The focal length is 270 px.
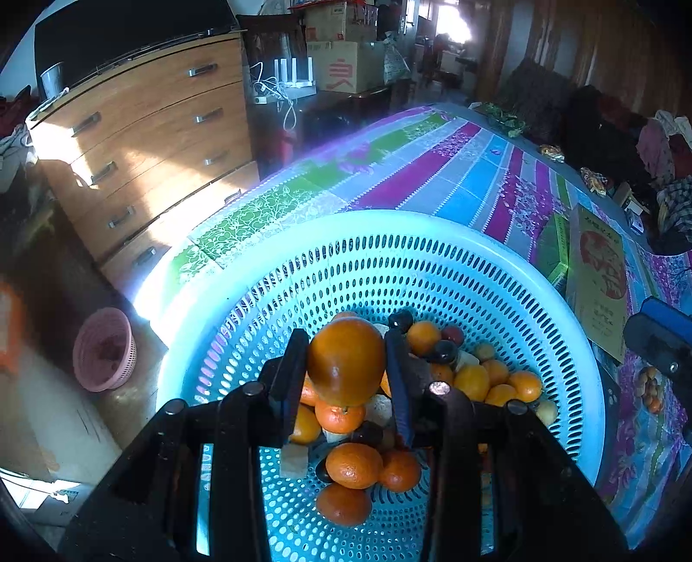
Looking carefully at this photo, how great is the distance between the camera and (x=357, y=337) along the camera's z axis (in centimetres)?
10.5

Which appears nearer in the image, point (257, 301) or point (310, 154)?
point (257, 301)

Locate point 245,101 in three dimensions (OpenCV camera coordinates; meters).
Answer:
(-0.379, -0.674, 0.826)

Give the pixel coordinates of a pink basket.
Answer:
[104,350]

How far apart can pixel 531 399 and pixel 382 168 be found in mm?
471

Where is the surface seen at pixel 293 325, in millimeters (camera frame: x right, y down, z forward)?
(-47, 49, 249)

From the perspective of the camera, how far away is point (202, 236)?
0.34 meters

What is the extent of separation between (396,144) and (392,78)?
4.499 feet

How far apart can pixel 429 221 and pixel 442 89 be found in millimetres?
4584

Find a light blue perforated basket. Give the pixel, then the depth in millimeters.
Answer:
(433, 242), 250 millimeters

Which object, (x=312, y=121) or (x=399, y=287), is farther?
(x=312, y=121)

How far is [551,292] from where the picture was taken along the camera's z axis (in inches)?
7.90

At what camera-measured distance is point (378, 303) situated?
0.29 meters

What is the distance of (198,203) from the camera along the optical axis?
90.4 cm

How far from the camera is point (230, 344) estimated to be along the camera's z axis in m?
0.18

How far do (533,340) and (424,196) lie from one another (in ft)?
1.07

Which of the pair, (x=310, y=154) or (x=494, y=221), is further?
(x=310, y=154)

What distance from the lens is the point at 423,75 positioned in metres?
3.33

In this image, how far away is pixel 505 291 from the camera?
0.772ft
